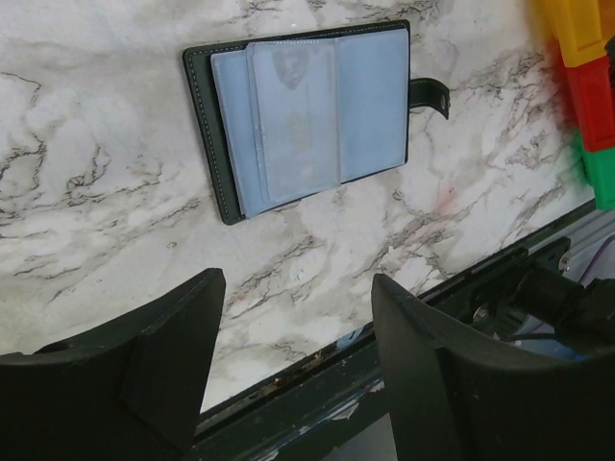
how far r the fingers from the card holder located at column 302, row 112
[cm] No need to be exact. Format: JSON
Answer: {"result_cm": 13}
